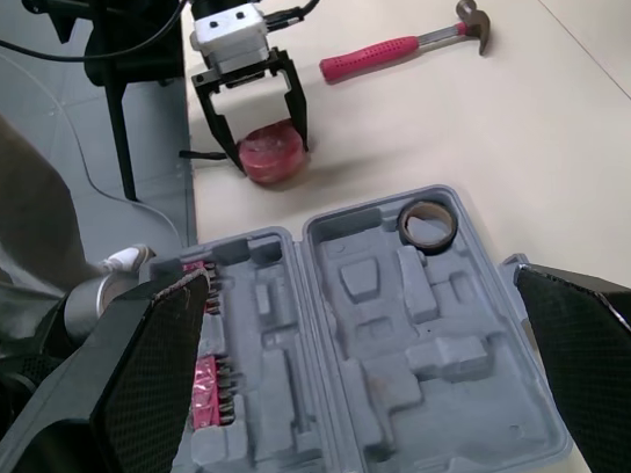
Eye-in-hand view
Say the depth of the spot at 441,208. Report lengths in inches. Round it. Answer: 14
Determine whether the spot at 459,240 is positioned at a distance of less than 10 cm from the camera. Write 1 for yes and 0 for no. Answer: 0
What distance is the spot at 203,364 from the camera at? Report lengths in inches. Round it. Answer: 12
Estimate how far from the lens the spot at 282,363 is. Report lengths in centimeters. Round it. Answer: 30
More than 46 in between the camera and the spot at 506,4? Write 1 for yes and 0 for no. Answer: 0
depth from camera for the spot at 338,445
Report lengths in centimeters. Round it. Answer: 26
